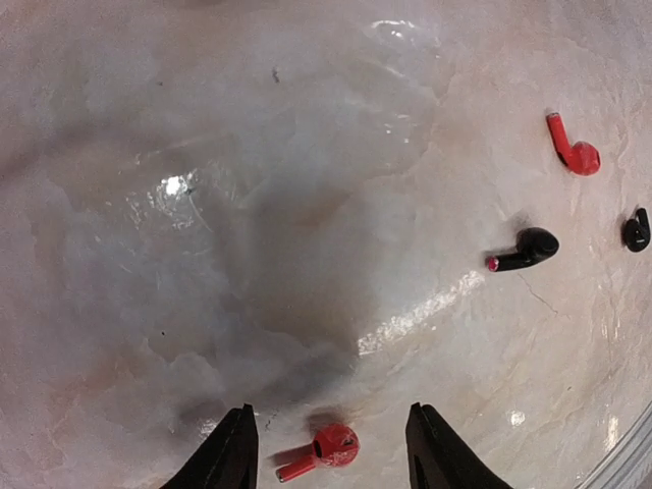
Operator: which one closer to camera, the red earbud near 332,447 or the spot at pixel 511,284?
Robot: I'd say the red earbud near 332,447.
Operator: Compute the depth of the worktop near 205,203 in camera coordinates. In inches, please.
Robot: I'd say 4.1 inches.
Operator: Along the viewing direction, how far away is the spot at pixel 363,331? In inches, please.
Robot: 4.8 inches or so.
